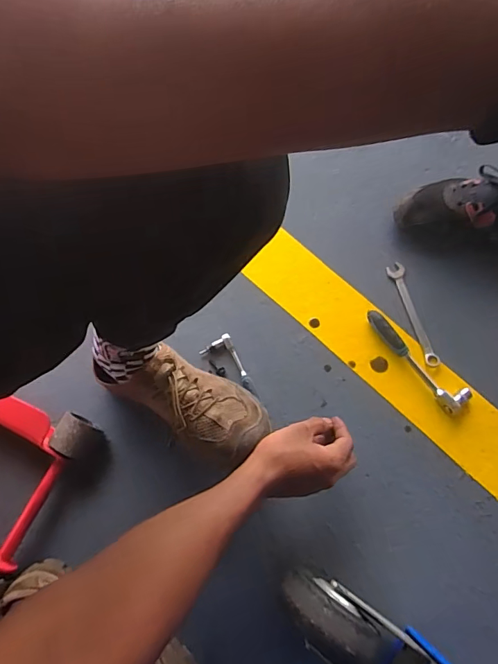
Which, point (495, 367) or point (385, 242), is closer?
point (495, 367)

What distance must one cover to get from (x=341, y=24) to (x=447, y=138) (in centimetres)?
76.9

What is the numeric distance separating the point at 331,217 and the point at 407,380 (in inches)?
11.46

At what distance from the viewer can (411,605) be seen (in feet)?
1.909

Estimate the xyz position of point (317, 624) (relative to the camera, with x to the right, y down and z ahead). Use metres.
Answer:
(0.073, 0.313, 0.483)

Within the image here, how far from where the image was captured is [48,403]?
667mm

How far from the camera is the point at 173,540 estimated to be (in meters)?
0.378

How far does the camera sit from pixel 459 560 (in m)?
0.588

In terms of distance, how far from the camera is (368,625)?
49.9cm

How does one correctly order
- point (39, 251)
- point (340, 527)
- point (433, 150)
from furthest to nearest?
point (433, 150) → point (340, 527) → point (39, 251)

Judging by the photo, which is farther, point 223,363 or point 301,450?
point 223,363

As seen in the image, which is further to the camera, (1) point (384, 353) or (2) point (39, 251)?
(1) point (384, 353)

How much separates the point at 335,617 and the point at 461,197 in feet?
1.917

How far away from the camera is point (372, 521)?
0.610m

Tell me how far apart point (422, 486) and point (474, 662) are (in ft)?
0.675

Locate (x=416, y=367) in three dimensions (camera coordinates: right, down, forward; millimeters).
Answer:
(246, 52, 661)

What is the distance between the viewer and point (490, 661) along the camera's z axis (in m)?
0.543

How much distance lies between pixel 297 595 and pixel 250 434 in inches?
7.24

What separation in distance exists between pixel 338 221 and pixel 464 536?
19.66 inches

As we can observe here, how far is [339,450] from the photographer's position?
528 mm

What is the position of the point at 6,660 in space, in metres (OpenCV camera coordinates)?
(-0.135, 0.183, 0.251)

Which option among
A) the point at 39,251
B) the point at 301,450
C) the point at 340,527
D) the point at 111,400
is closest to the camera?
the point at 39,251

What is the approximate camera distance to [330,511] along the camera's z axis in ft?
2.023
